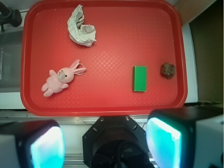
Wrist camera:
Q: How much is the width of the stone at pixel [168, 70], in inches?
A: 1.5
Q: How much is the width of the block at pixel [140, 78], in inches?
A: 1.3
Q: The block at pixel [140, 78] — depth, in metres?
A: 0.280
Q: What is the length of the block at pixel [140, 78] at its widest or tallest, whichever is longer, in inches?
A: 2.5
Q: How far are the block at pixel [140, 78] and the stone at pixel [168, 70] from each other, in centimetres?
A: 7.2
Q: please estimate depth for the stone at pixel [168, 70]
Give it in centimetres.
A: 27.8
